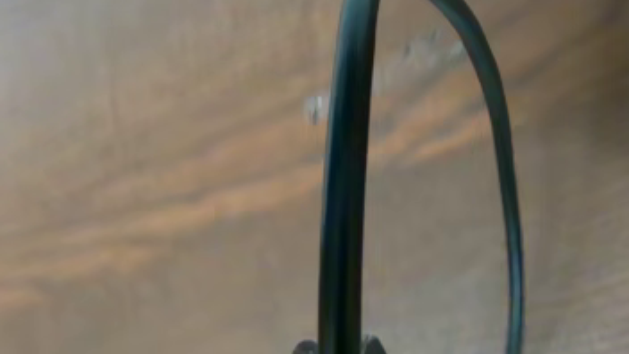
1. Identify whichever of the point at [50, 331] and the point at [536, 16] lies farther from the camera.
point at [50, 331]
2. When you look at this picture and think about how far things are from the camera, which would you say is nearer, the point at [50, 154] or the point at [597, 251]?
point at [597, 251]
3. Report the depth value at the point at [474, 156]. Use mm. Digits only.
248
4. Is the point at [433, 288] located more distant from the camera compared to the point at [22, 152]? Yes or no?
no
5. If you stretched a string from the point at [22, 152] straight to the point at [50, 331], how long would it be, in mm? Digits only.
124
